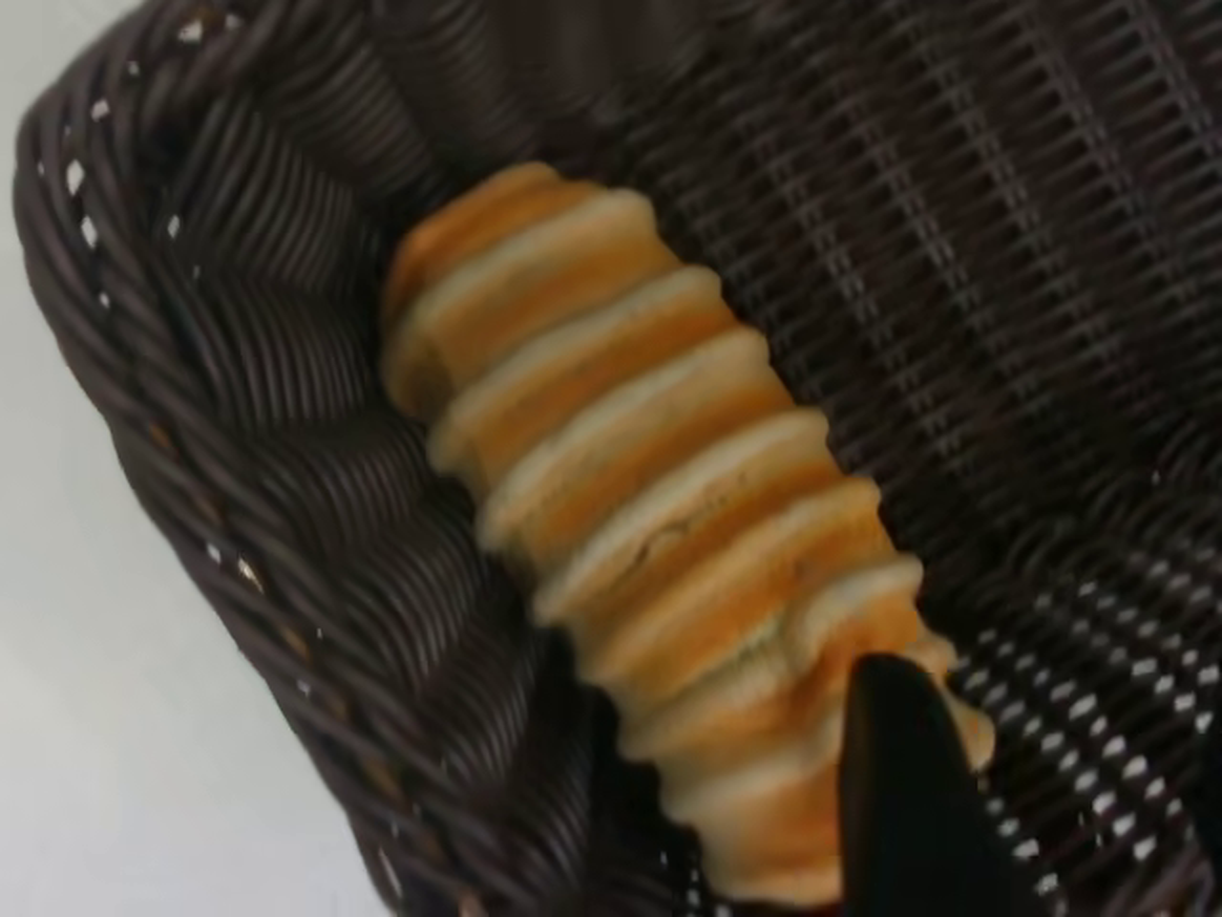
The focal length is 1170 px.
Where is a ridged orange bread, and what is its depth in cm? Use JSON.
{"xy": [673, 507], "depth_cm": 20.0}
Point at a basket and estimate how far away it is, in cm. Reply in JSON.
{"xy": [957, 199], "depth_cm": 27.6}
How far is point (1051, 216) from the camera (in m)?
0.28
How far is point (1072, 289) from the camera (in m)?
0.28
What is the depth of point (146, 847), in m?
0.27
